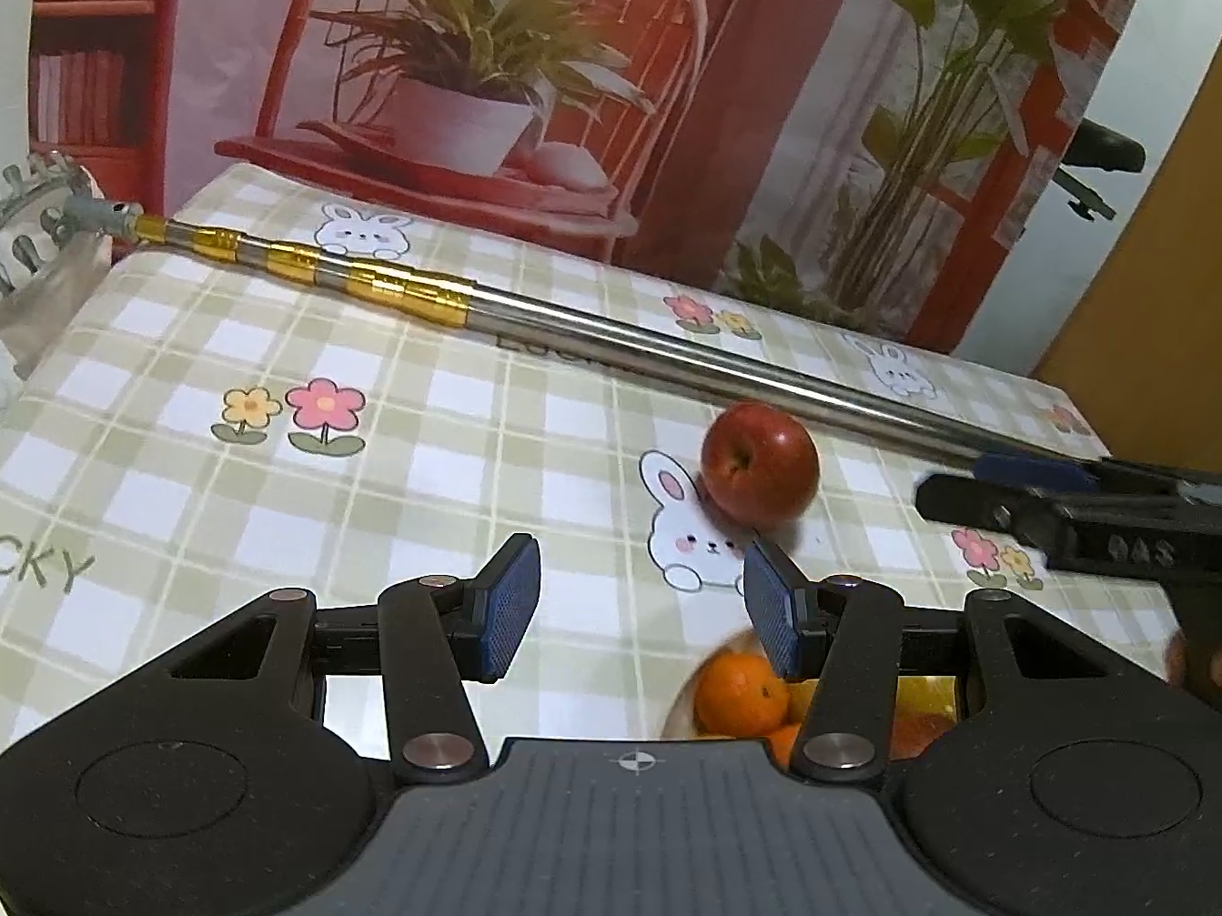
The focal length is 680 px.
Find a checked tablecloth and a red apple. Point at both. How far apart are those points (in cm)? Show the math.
Checked tablecloth: pixel (397, 430), depth ≈ 32.8 cm
Red apple: pixel (761, 465), depth ≈ 33.3 cm
Offset in the image plane ≈ 18.3 cm
Depth offset = 33.3 - 32.8 = 0.5 cm
Total distance = sqrt(offset in the image plane^2 + depth offset^2) = sqrt(18.3^2 + 0.5^2) = 18.3 cm
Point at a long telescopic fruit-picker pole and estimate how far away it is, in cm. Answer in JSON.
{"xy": [615, 330], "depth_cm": 42.3}
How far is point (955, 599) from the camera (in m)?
0.37
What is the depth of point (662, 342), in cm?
43.1
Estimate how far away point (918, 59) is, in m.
0.64
